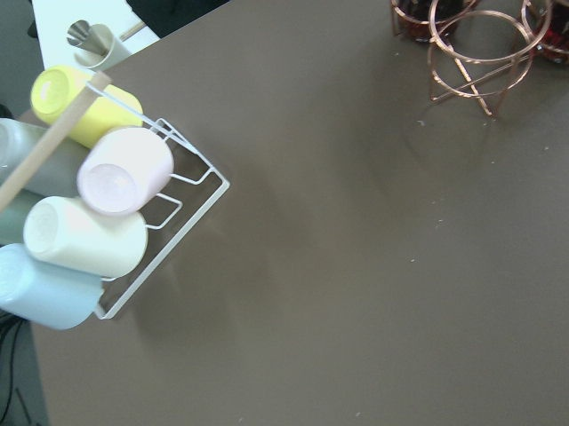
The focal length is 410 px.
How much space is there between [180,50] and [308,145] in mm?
232

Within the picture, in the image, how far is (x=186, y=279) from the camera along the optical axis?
48.8 centimetres

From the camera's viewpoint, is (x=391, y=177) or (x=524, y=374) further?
(x=391, y=177)

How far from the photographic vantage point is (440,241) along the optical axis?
1.339ft

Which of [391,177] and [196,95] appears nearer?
[391,177]

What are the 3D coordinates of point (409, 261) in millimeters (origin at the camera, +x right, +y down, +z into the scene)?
(125, 47, 415)

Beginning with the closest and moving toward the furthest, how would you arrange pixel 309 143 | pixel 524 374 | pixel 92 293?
pixel 524 374
pixel 92 293
pixel 309 143

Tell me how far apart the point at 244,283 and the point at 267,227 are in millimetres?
68

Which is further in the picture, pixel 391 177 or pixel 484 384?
pixel 391 177

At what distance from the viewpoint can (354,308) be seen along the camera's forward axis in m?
0.424

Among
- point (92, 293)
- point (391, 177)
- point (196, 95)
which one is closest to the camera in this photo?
point (92, 293)

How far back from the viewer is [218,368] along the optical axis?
0.457m

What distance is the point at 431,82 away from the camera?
439mm

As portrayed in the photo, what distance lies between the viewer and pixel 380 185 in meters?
0.438

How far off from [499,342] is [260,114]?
348mm

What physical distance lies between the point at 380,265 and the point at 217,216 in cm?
19.7

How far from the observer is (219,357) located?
0.459 metres

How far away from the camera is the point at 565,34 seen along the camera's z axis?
0.366m

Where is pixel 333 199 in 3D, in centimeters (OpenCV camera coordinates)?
(5.4, -1.7, 45.1)

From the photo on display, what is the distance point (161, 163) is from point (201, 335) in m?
0.204

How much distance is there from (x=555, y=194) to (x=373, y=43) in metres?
0.248

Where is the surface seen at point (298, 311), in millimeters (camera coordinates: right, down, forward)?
(15, 103, 441)

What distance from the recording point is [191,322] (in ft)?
1.562
